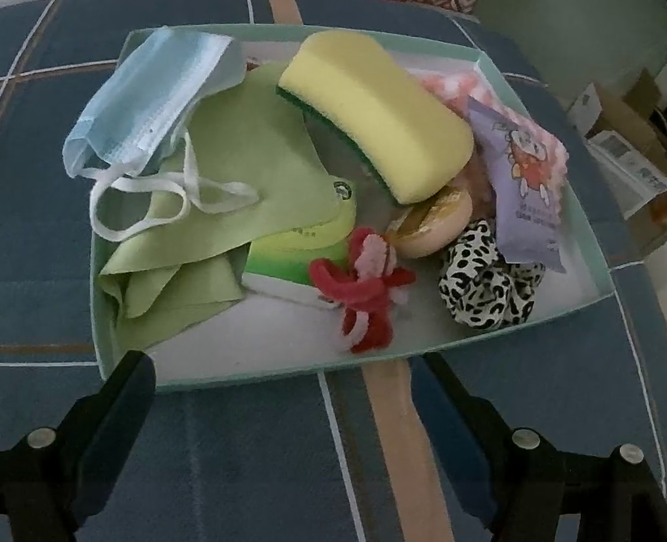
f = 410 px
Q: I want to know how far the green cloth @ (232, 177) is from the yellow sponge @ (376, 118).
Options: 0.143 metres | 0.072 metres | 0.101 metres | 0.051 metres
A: 0.072 metres
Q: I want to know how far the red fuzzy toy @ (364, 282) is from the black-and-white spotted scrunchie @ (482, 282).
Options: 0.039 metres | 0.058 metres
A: 0.058 metres
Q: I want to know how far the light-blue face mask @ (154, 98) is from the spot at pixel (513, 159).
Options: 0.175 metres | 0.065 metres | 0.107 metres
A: 0.175 metres
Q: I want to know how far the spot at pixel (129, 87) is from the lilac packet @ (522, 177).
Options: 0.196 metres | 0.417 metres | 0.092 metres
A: 0.196 metres
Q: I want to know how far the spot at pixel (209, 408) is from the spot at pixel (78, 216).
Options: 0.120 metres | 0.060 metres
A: 0.120 metres
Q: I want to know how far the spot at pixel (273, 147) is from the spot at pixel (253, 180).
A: 0.022 metres
